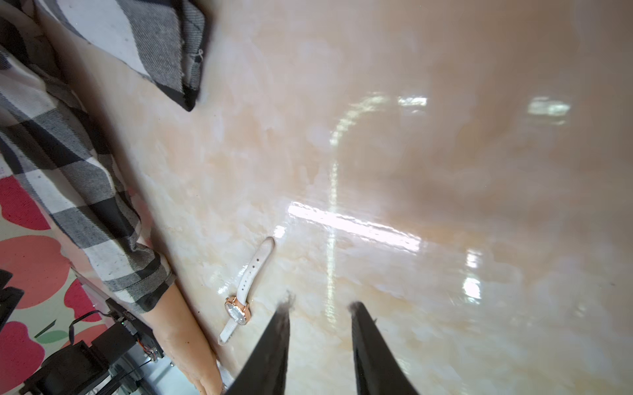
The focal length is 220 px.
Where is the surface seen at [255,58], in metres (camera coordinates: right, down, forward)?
(-0.032, -0.067, 0.117)

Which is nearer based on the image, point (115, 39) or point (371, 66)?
point (371, 66)

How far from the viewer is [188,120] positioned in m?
0.159

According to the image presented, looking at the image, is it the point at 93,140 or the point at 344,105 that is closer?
the point at 344,105

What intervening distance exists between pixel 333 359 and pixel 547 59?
21.8 centimetres

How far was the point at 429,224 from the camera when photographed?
109 mm

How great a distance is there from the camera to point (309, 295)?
171 millimetres

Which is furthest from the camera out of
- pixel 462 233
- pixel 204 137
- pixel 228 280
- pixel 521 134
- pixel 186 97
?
pixel 228 280

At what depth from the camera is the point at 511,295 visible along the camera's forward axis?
0.341 feet

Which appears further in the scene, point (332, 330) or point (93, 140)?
point (93, 140)

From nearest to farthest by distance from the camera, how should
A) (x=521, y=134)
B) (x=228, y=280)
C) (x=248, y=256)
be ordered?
1. (x=521, y=134)
2. (x=248, y=256)
3. (x=228, y=280)

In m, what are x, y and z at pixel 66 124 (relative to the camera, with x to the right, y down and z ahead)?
(-0.200, -0.052, 0.177)

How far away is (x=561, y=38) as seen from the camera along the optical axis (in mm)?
68

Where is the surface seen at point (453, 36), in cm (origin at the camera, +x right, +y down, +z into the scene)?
(4.9, -5.3, 7.9)

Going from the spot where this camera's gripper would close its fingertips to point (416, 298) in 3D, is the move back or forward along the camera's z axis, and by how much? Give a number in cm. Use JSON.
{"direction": "forward", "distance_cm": 3.3}

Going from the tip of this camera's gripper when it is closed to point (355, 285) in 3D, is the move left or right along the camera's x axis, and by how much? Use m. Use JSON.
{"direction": "right", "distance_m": 0.026}

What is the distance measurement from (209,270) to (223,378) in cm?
21.9

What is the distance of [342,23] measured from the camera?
0.305 ft

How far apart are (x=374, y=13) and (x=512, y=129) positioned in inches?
2.60

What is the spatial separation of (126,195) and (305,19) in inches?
9.31

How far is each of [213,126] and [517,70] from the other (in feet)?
0.513

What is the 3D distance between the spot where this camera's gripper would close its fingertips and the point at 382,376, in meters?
0.046

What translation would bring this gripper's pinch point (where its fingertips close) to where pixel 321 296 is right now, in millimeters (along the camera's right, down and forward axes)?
(4, 20, 71)

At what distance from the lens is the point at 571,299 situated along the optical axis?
93 mm

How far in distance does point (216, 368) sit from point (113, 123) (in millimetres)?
306

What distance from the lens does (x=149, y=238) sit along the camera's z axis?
269 mm

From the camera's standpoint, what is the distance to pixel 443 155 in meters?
0.095
